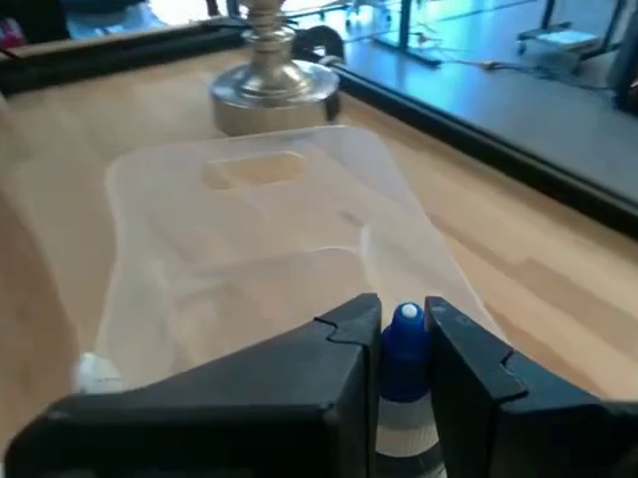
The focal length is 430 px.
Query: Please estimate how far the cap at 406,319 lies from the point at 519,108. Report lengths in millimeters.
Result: 2730mm
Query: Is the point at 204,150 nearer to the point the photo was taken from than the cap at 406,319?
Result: no
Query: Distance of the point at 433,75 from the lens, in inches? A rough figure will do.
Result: 113in
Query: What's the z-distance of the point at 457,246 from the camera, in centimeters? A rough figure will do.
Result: 28cm
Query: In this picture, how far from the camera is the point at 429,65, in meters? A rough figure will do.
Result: 3.00m
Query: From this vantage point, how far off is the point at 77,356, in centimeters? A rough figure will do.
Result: 23cm
